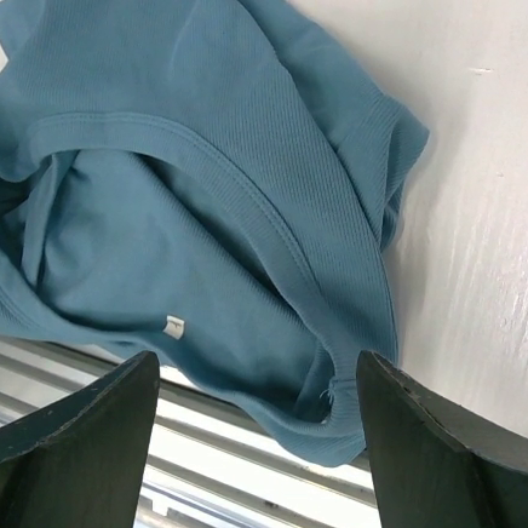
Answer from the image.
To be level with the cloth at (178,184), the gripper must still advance 0.11 metres.
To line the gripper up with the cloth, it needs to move 0.04 metres left.
